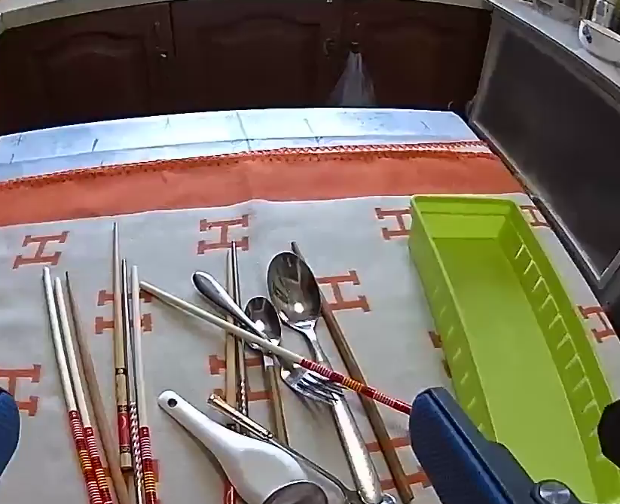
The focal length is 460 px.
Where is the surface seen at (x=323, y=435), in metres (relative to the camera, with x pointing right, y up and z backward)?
(0.013, -0.120, -0.292)

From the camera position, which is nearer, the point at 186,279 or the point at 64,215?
the point at 186,279

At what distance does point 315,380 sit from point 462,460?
0.235m

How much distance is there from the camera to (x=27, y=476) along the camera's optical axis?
0.768 ft

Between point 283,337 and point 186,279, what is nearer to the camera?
point 283,337

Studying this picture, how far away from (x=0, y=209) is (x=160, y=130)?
22.1 cm

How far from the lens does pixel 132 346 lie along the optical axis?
0.317 metres

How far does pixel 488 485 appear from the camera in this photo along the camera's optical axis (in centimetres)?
7.7

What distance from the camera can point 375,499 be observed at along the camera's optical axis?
0.850 ft

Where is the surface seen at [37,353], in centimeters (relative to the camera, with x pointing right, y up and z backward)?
(-20.4, -7.8, -30.1)

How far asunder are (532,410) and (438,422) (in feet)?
0.897

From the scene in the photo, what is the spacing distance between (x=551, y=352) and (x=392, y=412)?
159 millimetres

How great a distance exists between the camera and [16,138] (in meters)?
0.517

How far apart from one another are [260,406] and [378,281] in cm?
15.3

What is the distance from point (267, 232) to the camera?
42.1 centimetres

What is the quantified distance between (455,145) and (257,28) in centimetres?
52.3

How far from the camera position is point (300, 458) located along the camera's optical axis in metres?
0.272

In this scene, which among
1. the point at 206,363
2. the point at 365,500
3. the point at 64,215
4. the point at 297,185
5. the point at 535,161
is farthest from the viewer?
the point at 535,161

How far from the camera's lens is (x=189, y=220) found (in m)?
0.423

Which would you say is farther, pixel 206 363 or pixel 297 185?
pixel 297 185

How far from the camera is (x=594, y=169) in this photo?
74.5 cm

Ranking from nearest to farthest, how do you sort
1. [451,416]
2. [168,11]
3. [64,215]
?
1. [451,416]
2. [64,215]
3. [168,11]

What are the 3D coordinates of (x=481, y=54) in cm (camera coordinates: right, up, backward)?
(44.7, 48.1, -103.1)
